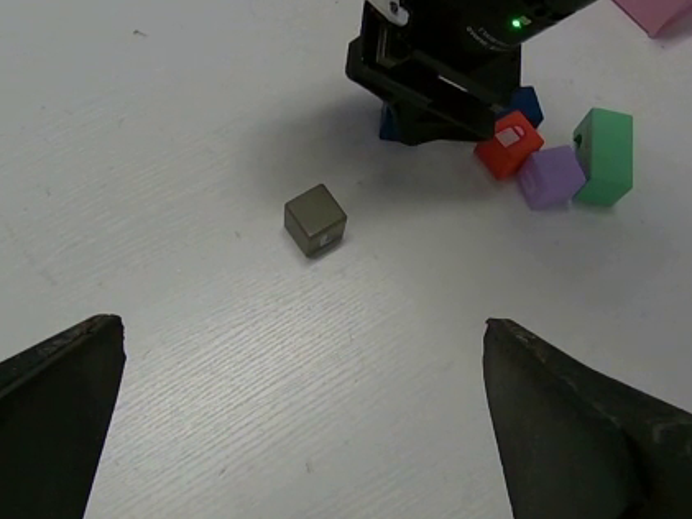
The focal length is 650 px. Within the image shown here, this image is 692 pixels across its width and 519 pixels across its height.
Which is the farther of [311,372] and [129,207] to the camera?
[129,207]

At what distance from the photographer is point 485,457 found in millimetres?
382

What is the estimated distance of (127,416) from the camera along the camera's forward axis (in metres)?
0.366

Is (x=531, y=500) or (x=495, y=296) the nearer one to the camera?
(x=531, y=500)

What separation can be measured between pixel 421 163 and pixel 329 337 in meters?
0.142

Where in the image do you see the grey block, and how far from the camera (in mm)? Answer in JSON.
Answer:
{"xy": [316, 219], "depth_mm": 395}

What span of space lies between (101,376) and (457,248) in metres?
0.325

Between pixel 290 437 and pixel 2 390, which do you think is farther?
pixel 290 437

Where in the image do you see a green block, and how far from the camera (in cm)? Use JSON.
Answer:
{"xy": [604, 155], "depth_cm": 43.8}

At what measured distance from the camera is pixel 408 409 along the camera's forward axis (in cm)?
38.7

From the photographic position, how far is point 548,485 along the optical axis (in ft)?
0.353

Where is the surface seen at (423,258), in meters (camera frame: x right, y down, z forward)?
(0.050, 0.000, 0.426)

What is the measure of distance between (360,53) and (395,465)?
23.0 centimetres

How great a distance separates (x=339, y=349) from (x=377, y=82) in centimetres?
15.9

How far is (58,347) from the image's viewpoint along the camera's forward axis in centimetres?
11.6

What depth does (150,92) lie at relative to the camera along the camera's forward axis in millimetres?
449

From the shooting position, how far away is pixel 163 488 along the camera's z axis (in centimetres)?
35.4

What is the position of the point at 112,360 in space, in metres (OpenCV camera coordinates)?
(-0.052, 0.022, 0.141)

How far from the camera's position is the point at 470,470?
0.378m
